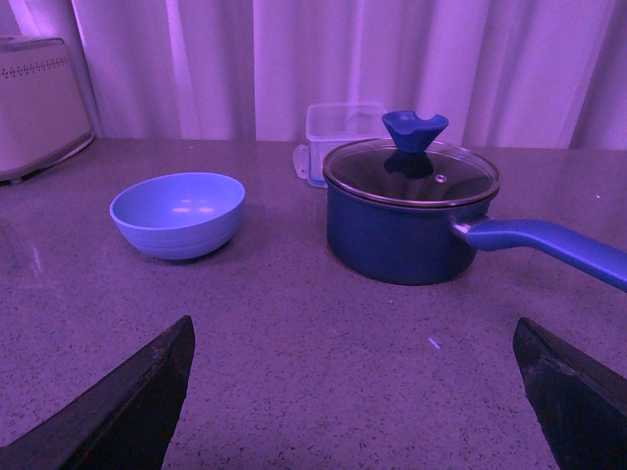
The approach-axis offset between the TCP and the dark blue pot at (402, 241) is twenty-two centimetres.
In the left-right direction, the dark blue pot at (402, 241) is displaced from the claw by seven centimetres right.
